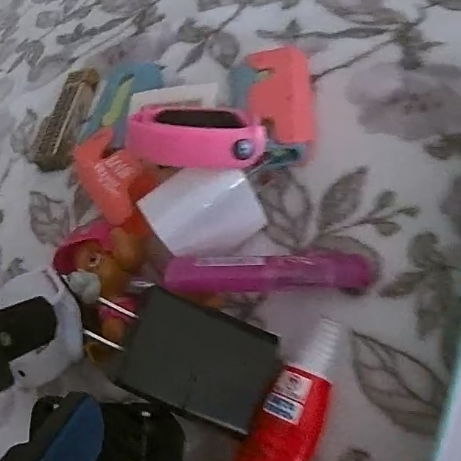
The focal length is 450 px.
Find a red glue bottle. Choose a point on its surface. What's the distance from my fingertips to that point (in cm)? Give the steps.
Where the fingertips would meet: pixel (286, 389), depth ≈ 12.9 cm
Red glue bottle: pixel (272, 458), depth ≈ 14.7 cm
Forward = object depth − fingertip depth = 14.7 − 12.9 = 1.8 cm
Right of the fingertips ≈ -0.4 cm
Down from the fingertips ≈ 3.1 cm
Straight-line distance = √(forward² + right² + down²) = √(1.8² + (-0.4)² + 3.1²) = 3.6 cm
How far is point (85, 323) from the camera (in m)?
0.185
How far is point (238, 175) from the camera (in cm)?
17.4
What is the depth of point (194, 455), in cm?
17.1
